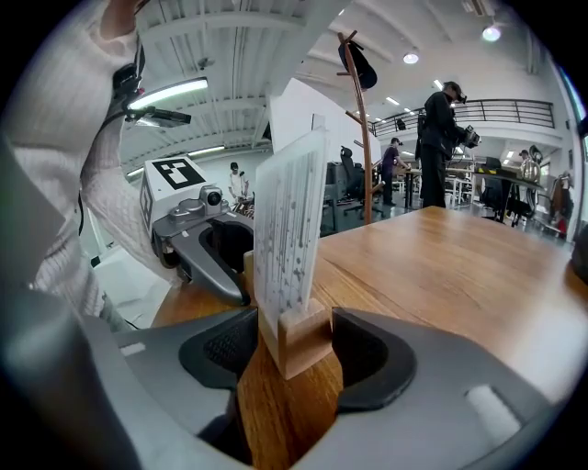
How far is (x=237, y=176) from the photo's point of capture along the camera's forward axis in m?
3.136

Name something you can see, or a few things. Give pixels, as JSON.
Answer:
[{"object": "white printed card", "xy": [289, 235]}]

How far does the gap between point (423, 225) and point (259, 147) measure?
5354mm

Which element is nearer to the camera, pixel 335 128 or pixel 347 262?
pixel 347 262

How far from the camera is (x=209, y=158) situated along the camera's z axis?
12.754ft

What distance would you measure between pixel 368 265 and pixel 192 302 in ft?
0.859

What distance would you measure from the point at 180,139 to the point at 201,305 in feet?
16.911

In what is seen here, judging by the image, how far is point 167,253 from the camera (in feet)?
0.433

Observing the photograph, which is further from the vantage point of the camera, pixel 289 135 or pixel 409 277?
pixel 289 135

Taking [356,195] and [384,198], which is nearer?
[356,195]

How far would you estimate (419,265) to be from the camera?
169 mm

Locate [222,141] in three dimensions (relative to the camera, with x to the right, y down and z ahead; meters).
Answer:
(-2.278, -3.094, 3.666)

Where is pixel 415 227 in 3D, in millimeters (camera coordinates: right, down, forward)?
(329, -29, 305)

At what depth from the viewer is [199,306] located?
0.504 feet

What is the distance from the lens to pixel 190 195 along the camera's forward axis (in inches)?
5.46

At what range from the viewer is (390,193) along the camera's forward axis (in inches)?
110.54

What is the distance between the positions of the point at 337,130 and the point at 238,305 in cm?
407.2

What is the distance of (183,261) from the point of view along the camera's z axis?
4.25 inches
